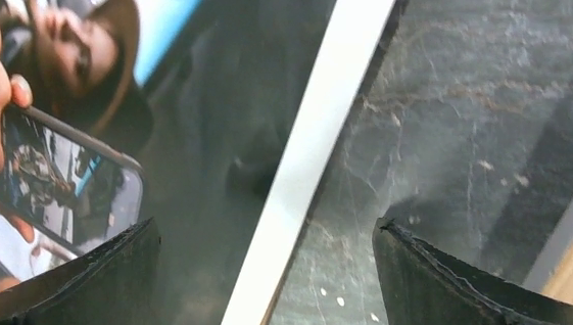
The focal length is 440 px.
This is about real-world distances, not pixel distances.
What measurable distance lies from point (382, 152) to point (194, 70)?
0.080 m

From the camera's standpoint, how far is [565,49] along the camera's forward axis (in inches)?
4.71

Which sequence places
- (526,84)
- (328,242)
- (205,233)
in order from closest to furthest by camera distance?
(526,84), (328,242), (205,233)

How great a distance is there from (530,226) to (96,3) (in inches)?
7.29

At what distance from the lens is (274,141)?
0.163m

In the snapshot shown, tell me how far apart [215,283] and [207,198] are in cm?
3.9

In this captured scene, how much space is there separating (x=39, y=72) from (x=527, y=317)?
0.742 feet

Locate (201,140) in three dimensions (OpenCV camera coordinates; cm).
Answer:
(-3.5, -0.9, 17.8)

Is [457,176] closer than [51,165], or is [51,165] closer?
[457,176]

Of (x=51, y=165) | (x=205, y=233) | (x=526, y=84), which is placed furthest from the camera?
(x=51, y=165)

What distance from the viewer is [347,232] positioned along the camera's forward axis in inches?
6.30

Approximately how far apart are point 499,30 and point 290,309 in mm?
125

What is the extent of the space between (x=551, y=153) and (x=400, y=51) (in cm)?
5.2

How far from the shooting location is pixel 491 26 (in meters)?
0.126

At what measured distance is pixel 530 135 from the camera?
0.127 m

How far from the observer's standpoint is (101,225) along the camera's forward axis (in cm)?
22.0

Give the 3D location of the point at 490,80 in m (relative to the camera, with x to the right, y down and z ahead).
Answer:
(0.058, -0.023, 0.129)

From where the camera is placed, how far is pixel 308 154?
15.8 cm

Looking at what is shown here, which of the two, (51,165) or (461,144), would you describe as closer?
(461,144)

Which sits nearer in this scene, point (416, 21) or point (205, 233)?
point (416, 21)

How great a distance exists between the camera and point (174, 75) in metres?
0.178

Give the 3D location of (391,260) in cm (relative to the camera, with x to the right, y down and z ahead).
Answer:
(3.0, 2.8, 12.8)

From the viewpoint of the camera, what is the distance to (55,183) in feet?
0.749
